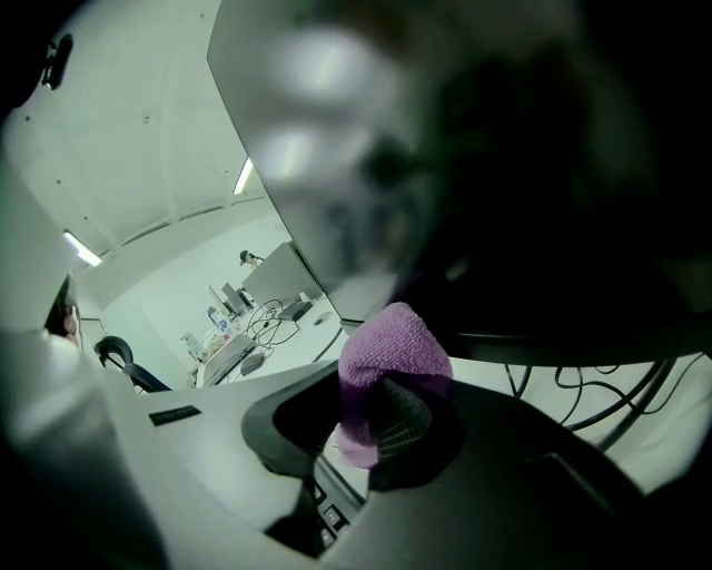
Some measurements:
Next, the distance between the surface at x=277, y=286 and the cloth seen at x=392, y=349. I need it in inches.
The distance is about 32.5 in.
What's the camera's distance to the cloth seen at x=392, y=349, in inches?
It's about 2.7 in away.
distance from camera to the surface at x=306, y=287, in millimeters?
Depth: 649 mm.
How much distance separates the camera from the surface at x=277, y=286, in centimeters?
Looks like 78.8 cm.
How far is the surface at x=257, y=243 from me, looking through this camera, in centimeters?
Roughly 432.4 cm from the viewpoint.
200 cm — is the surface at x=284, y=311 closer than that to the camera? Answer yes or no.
yes
